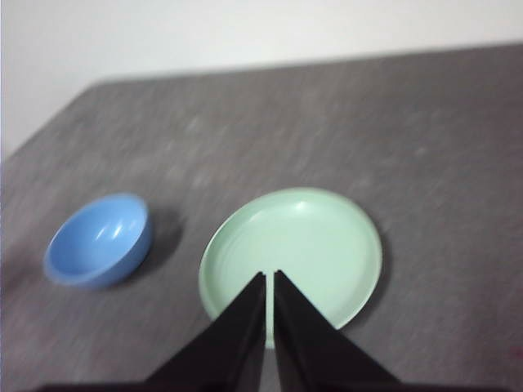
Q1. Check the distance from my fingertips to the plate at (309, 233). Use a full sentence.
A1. The distance separating the plate from the fingertips is 0.322 meters.

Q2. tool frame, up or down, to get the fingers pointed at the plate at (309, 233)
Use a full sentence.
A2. For pointing at the plate at (309, 233), the required vertical shift in gripper coordinates is down.

